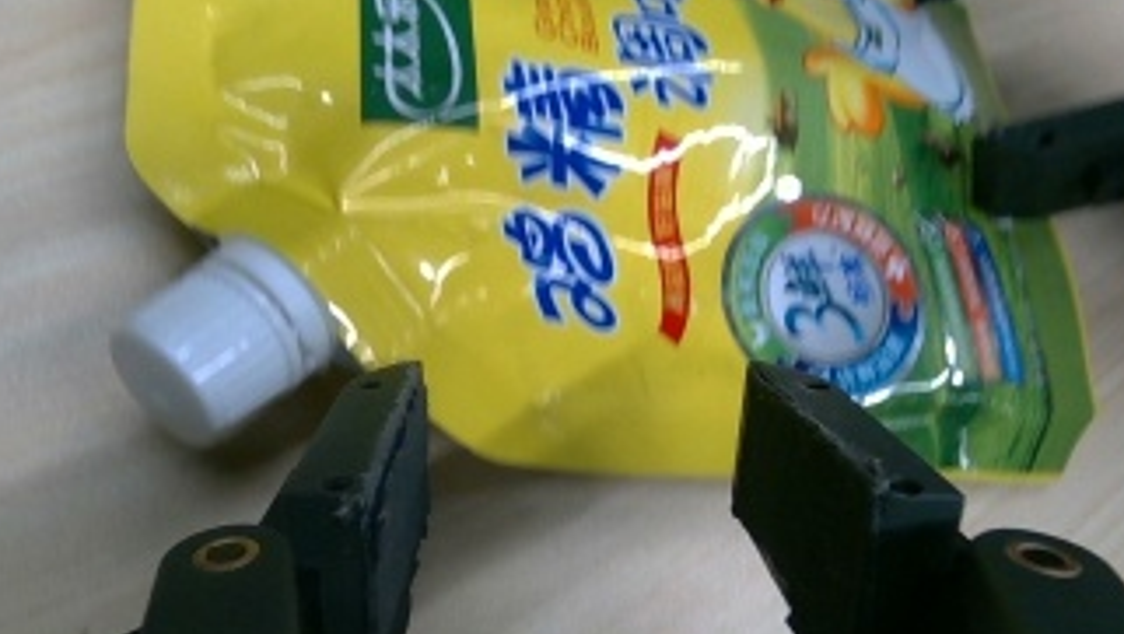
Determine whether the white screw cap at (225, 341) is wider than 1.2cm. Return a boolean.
True

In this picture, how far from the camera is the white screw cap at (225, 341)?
Approx. 9.9cm

